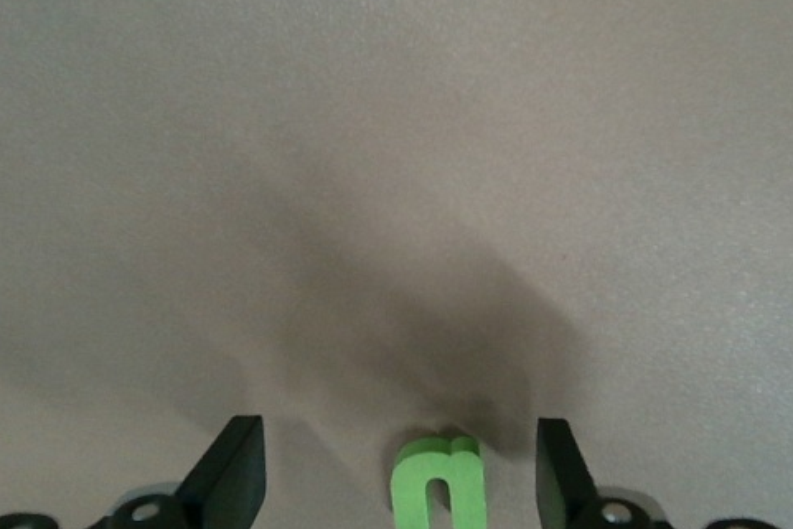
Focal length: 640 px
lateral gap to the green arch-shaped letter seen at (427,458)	right by 0.3 in
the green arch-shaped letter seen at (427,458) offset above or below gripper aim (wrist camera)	up by 0.2 in
